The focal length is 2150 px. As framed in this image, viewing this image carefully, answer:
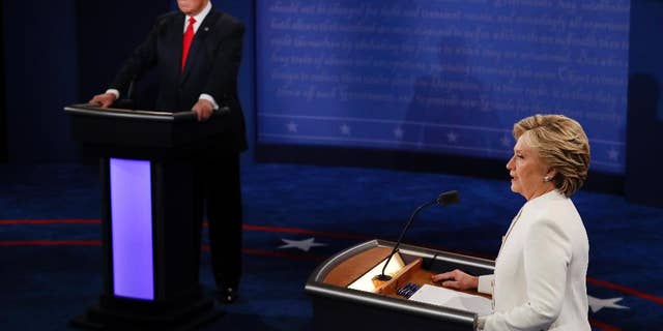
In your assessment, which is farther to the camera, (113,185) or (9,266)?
(9,266)

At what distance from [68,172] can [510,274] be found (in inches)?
491

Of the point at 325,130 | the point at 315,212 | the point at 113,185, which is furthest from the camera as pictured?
the point at 325,130

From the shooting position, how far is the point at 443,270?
274 inches

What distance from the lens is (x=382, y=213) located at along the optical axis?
14953 millimetres

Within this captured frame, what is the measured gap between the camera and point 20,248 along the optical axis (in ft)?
42.9

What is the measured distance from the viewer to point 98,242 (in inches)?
526

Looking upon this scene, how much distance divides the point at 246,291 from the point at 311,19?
6.73 meters

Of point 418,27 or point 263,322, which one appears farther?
point 418,27

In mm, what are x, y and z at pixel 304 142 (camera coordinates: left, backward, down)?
(233, -18281, -198)

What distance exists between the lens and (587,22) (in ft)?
52.3

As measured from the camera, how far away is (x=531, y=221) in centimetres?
536

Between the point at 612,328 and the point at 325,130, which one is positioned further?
the point at 325,130

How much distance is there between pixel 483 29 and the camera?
1683cm

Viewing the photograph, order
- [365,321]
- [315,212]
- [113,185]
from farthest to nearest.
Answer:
[315,212]
[113,185]
[365,321]

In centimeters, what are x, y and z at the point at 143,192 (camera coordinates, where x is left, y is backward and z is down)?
(84, -964, 12)

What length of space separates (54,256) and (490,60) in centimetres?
523

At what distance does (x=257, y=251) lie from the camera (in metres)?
13.0

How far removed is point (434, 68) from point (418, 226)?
3.31 m

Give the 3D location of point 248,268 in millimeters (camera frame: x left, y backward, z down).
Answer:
(474, -12227, 586)

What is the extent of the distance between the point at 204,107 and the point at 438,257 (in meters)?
2.76

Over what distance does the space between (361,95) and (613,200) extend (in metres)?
2.87

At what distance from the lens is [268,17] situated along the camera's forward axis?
18.0 meters
